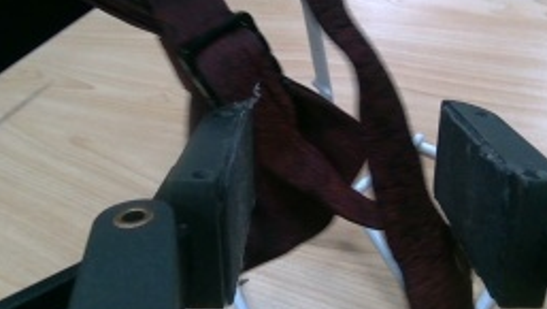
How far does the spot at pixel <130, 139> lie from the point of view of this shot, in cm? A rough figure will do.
About 33 cm.
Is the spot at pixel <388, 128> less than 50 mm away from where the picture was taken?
no
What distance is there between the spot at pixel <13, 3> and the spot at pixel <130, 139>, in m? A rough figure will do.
0.72 m or so.
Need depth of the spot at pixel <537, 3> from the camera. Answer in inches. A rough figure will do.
I'd estimate 13 in.
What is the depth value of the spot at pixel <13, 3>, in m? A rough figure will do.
Maybe 0.88 m.
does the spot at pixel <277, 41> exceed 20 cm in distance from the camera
yes
